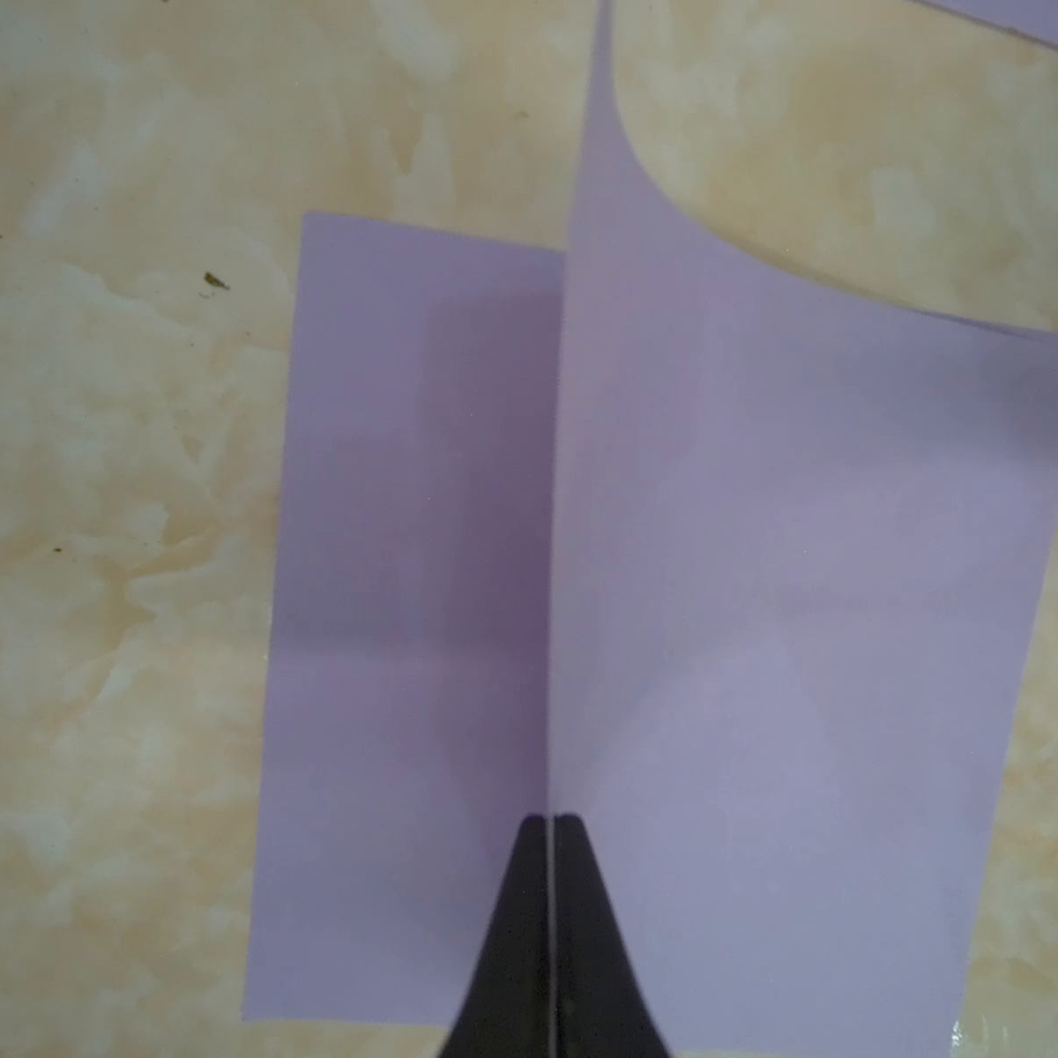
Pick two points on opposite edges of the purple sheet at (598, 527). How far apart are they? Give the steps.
True span ≈ 20.5 cm
Opposite edges: (282, 503), (1045, 561)
Span in the image = √((1045 - 282)² + (561 - 503)²) = 765 px
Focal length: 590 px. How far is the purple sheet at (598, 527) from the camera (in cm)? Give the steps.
Distance from the camera = focal length · true span / span in the image = 590 · 20.5 / 765 = 15.8 cm
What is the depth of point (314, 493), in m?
0.148
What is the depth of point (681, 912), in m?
0.171
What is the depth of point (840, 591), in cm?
16.3
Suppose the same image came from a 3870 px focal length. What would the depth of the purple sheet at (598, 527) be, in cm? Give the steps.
Distance from the camera = focal length · true span / span in the image = 3870 · 20.5 / 765 = 103.7 cm
